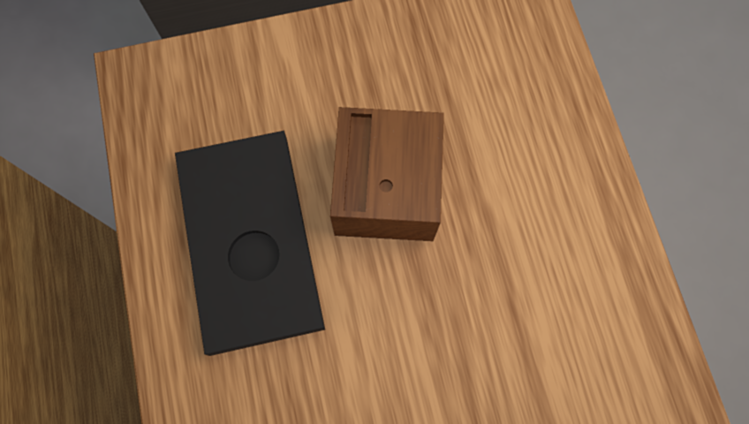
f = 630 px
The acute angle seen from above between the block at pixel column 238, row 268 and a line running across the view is 77°.
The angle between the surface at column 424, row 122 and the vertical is 90°.
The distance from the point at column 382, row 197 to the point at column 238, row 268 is 6.6 inches.
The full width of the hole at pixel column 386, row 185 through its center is 0.5 inches.
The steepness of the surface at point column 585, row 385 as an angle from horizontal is 0°.
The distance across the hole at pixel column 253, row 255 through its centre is 2.0 inches.
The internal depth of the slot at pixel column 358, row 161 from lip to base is 0.3 inches.
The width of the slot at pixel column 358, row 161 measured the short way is 0.8 inches.
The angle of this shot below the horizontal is 74°.
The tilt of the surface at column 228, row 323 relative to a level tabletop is 0°.
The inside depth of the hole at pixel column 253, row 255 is 0.4 inches.
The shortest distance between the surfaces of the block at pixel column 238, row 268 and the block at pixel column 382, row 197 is 1.1 inches.
